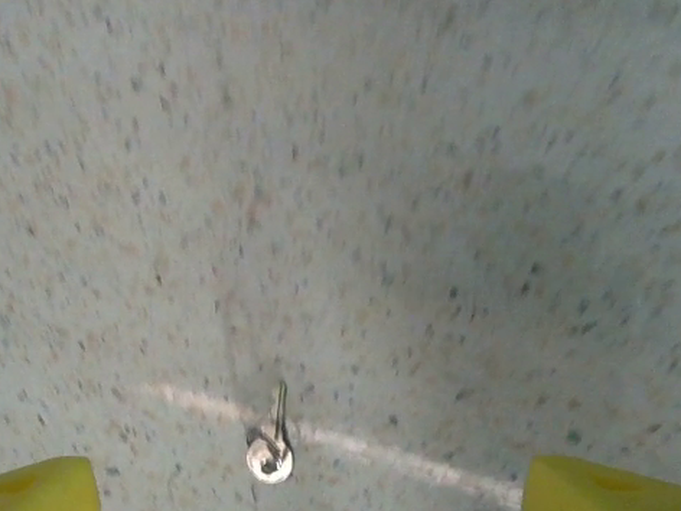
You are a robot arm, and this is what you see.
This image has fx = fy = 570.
hmm, the key at pixel (x=271, y=442)... left of my hand or right?
left
how far in front of the tool tip is the key at pixel (x=271, y=442), along the approach
around 0.065 meters
